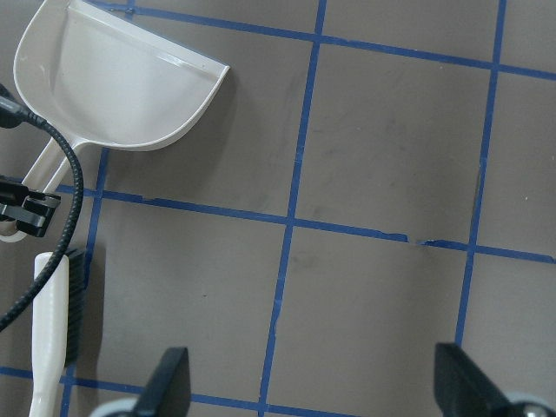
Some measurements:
The distance between the camera and the point at <247, 40> comes out to 20 inches.
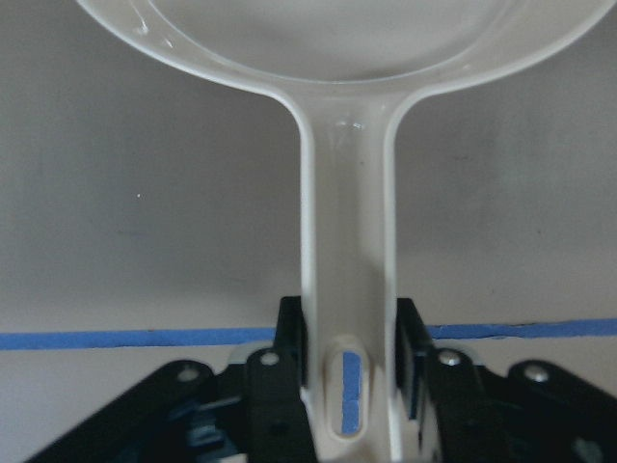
The distance between the camera and the point at <408, 402> comes out to 5 inches.
